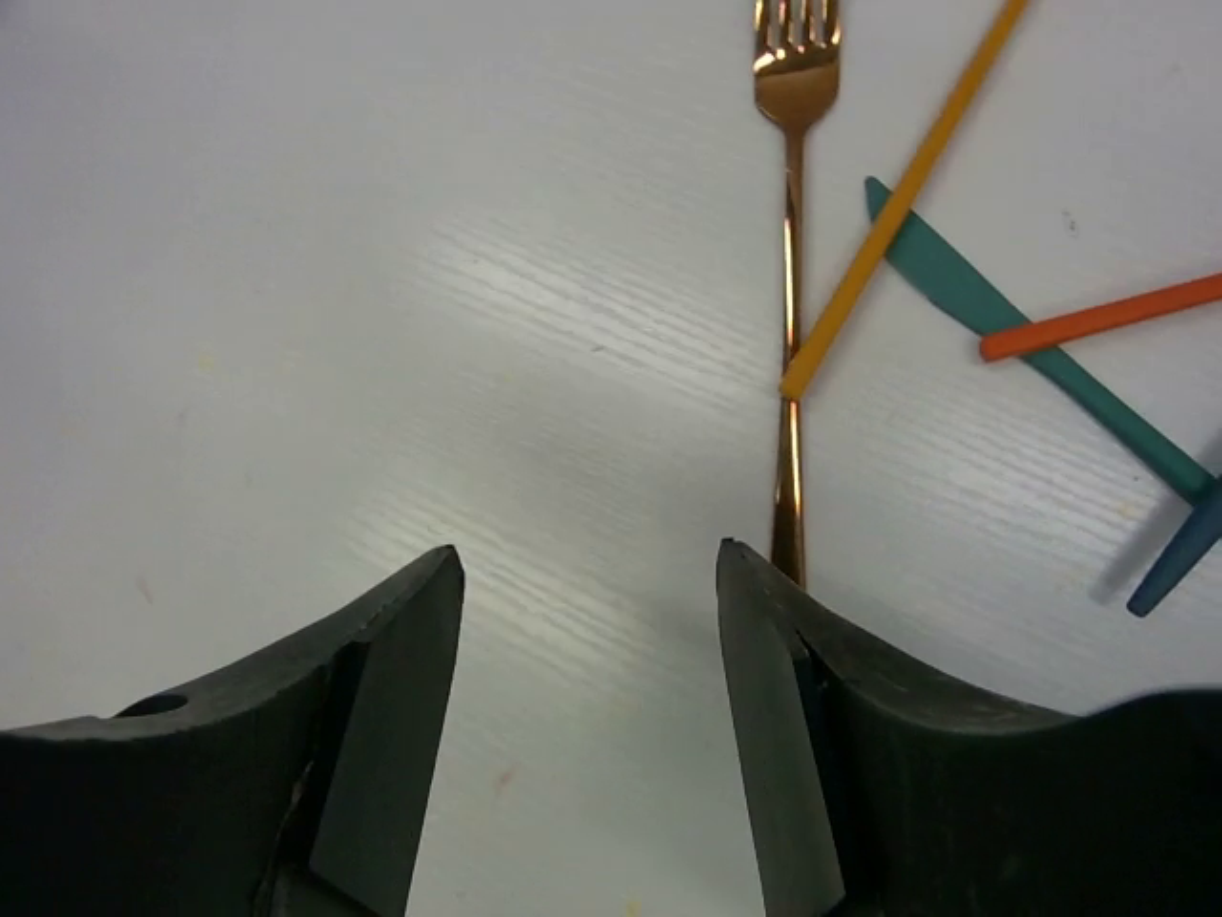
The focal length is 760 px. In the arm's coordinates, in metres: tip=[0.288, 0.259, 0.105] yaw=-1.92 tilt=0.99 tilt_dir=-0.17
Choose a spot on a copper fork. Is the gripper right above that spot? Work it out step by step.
Copper fork: at (795, 29)
Spot straight below the gripper: (668, 552)
Gap right in the picture: about 0.043 m
Gap up in the picture: about 0.149 m
Picture right, in the arm's axes = (cos(yaw), sin(yaw)) = (cos(-1.92), sin(-1.92)) = (-0.342, -0.940)
Picture up, in the arm's axes = (-sin(yaw), cos(yaw)) = (0.940, -0.342)
Move = gap right * picture right + gap up * picture up = 0.043 * (-0.342, -0.940) + 0.149 * (0.940, -0.342) = (0.125, -0.091) m
Target = tip + move = (0.288, 0.259) + (0.125, -0.091) = (0.413, 0.168) m
Distance to move = sqrt(0.125^2 + (-0.091)^2) = 0.155 m
Lined up (within 0.02 m)? 0.155 >= 0.02, so no
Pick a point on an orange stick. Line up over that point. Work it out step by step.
Orange stick: at (1051, 333)
Spot straight below the gripper: (668, 552)
Gap right in the picture: about 0.104 m
Gap up in the picture: about 0.055 m
Picture right, in the arm's axes = (cos(yaw), sin(yaw)) = (cos(-1.92), sin(-1.92)) = (-0.342, -0.940)
Picture up, in the arm's axes = (-sin(yaw), cos(yaw)) = (0.940, -0.342)
Move = gap right * picture right + gap up * picture up = 0.104 * (-0.342, -0.940) + 0.055 * (0.940, -0.342) = (0.016, -0.117) m
Target = tip + move = (0.288, 0.259) + (0.016, -0.117) = (0.304, 0.142) m
Distance to move = sqrt(0.016^2 + (-0.117)^2) = 0.118 m
Lined up before moving (within 0.02 m)? 0.118 >= 0.02, so no
